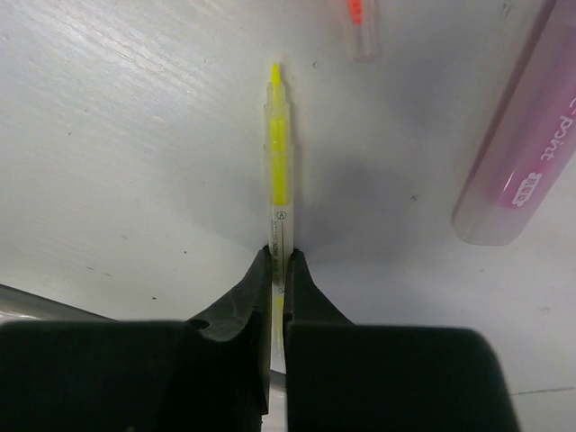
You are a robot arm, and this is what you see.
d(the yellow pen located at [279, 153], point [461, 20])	6.3 centimeters
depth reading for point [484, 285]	15.9 centimeters
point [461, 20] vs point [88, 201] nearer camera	point [461, 20]
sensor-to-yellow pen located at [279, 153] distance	11.4 centimeters
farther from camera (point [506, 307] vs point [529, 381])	point [529, 381]
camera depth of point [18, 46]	10.0 centimeters
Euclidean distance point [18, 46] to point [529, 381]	28.7 centimeters
